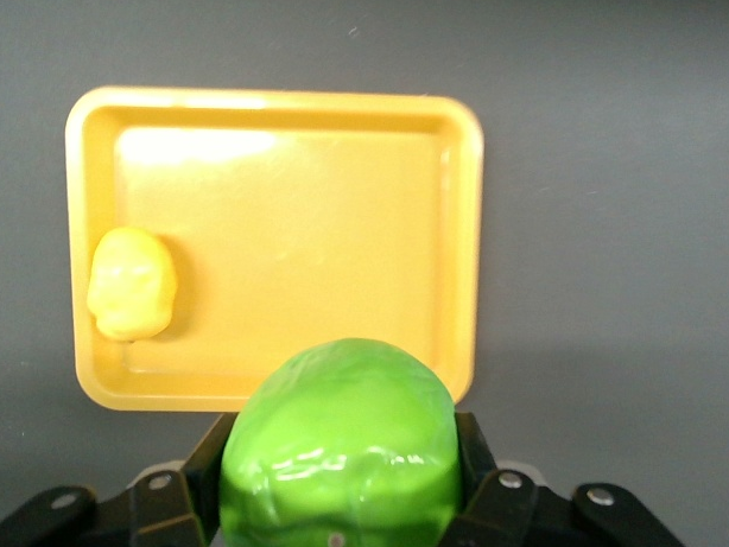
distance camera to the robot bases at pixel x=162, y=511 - 100 millimeters
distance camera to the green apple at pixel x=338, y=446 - 124 millimeters
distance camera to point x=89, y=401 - 413 millimeters
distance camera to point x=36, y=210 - 395 millimeters
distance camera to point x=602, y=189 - 409 millimeters
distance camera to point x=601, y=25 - 394 millimeters
